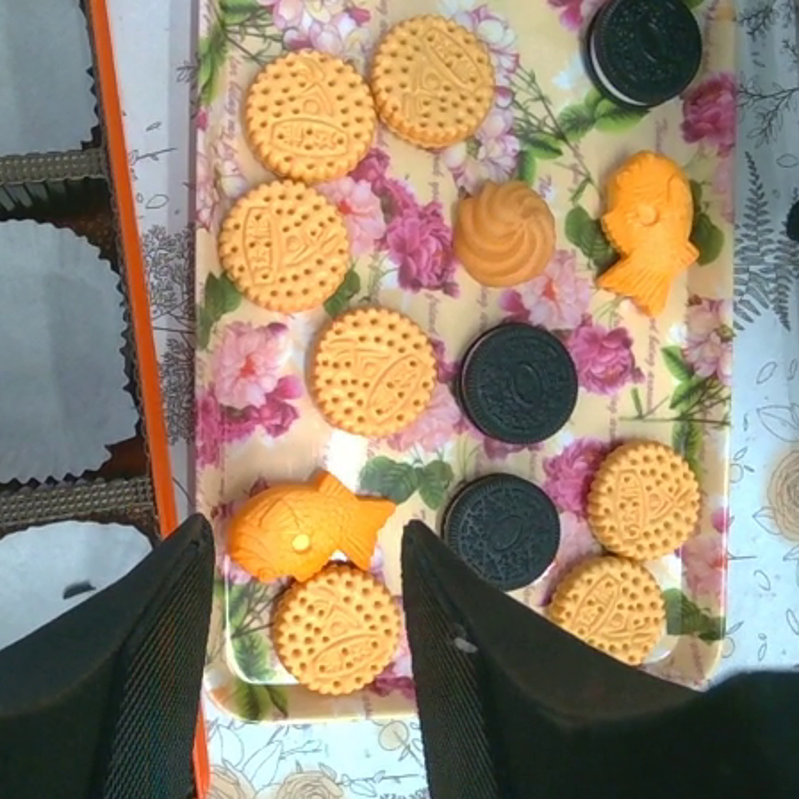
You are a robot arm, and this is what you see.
If this photo were printed across a two-page spread, which page would the floral tray near (555, 138) be on, left or right? Right
Once the picture is rotated 180 degrees, which would have the smaller top-origin y pixel value, the black cookie near (498, 527) or the round tan cookie near (282, 239)? The black cookie
If the round tan cookie near (282, 239) should be pushed toward the black cookie near (498, 527), do the fingers go on its right or left side in the camera image? Left
Held up as a printed transparency and seen from its printed side, which side of the black cookie near (498, 527) would the round tan cookie near (282, 239) be on, left or right? Left
